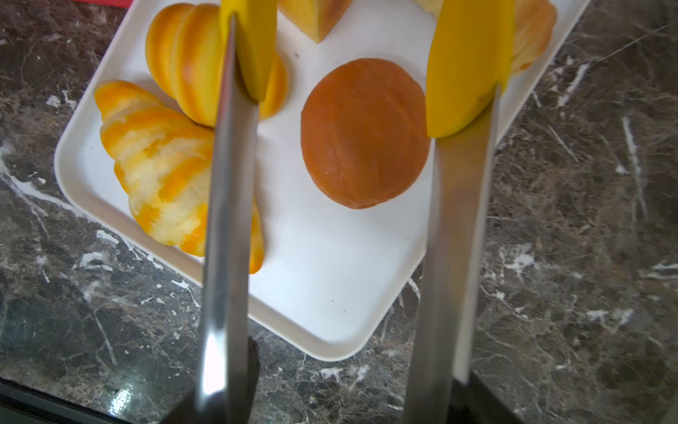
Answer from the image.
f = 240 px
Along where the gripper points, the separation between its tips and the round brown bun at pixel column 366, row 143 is 0.09 meters.
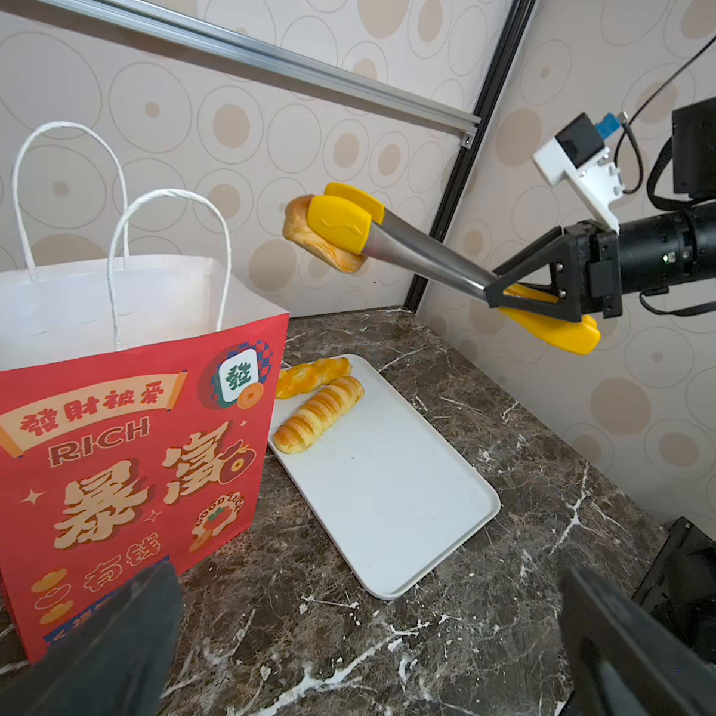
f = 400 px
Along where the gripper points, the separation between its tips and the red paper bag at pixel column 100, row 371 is 0.13 meters.
